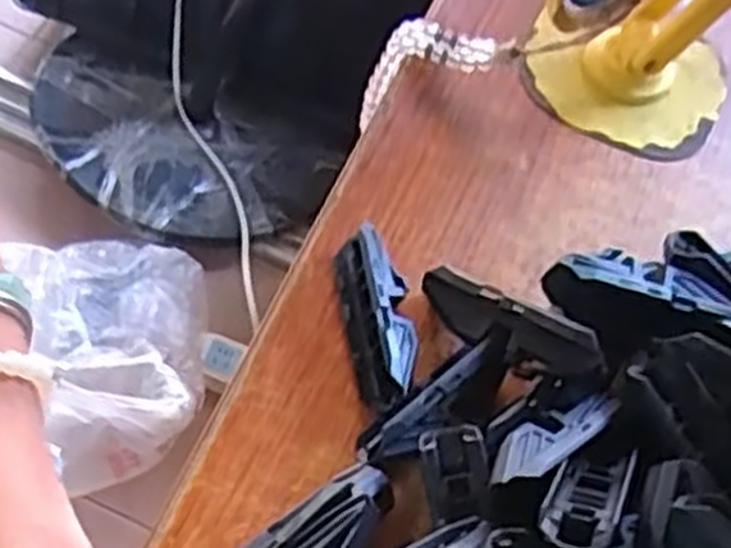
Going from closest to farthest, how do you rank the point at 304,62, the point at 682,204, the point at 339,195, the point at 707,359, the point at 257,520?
the point at 257,520 < the point at 707,359 < the point at 339,195 < the point at 682,204 < the point at 304,62

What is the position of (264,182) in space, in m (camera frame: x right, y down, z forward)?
(-0.113, -0.098, 1.087)

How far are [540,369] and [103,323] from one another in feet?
2.12

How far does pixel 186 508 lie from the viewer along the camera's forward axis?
1.049 ft

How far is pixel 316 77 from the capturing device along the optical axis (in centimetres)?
109.0

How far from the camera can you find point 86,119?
106.4cm

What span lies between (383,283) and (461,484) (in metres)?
0.08

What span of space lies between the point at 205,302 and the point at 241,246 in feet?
0.23

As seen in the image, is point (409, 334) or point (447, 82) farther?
point (447, 82)

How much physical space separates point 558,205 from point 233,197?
0.67m

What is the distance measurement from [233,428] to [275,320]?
5.0 centimetres

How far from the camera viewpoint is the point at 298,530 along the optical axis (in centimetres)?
29.6

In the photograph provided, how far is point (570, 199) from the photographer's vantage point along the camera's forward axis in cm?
44.0

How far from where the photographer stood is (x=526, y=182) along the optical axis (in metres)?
0.44

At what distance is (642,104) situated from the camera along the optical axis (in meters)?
0.47

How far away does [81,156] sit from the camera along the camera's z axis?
3.412 ft

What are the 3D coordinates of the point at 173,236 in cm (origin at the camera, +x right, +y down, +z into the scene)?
(-20.2, -3.9, 102.0)

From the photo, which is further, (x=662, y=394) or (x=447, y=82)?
(x=447, y=82)

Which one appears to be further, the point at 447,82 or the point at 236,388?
the point at 447,82

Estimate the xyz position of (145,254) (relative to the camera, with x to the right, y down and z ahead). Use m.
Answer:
(-0.223, -0.020, 0.979)

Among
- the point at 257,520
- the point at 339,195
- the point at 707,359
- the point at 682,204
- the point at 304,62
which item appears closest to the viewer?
the point at 257,520

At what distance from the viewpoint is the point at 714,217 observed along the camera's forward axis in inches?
17.74

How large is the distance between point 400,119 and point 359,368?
0.13m
